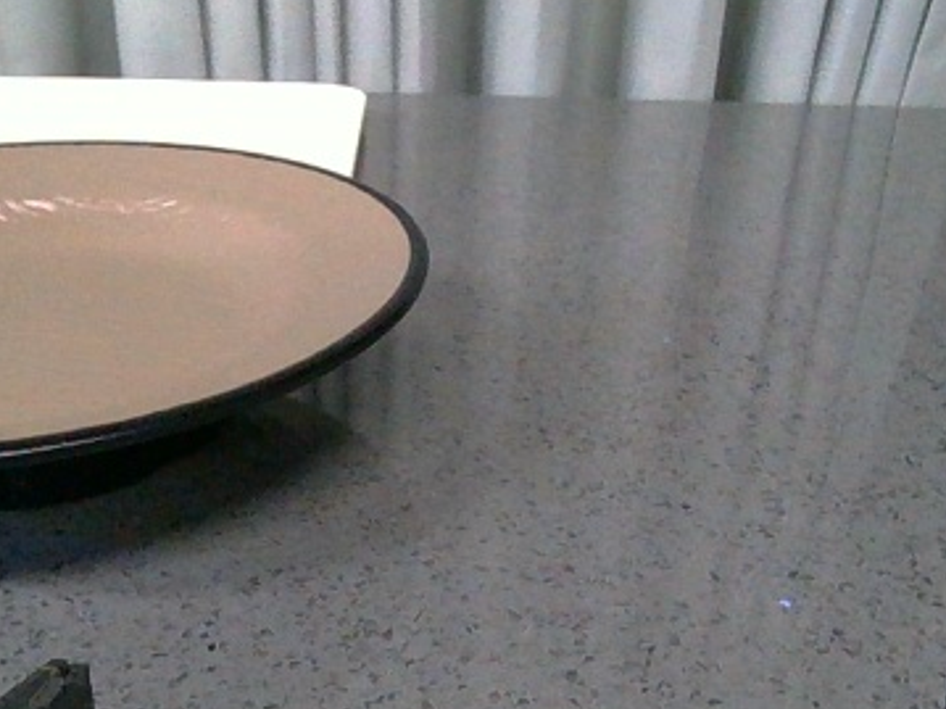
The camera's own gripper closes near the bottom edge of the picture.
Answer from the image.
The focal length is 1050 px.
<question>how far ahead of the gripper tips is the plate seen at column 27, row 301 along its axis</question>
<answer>21.8 centimeters</answer>
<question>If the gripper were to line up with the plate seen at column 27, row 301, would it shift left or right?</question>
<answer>left</answer>
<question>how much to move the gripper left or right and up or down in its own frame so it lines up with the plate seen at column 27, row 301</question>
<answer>12.4 centimeters left / 4.7 centimeters down</answer>
